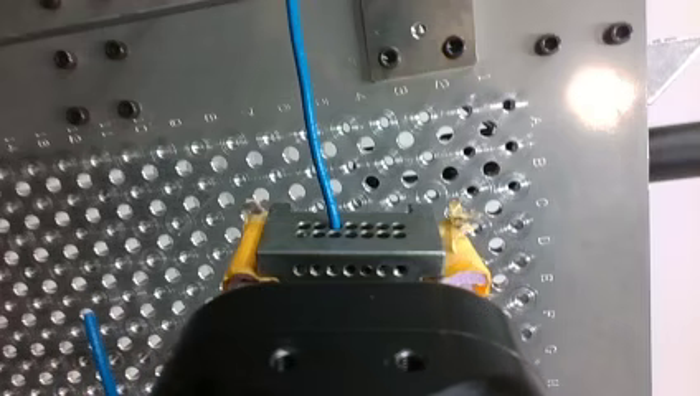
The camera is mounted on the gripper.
Depth to the surface at column 550, row 121, please. Answer in mm. 238 millimetres
I want to know how far the surface at column 101, row 131 is from the camera. Answer in mm. 271 millimetres
Measure the connector at column 347, row 248 to the surface at column 355, row 294, straight line. Answer in mm. 27 millimetres
Which of these two is further from the camera: the connector at column 347, row 248, the surface at column 628, row 187? the surface at column 628, row 187
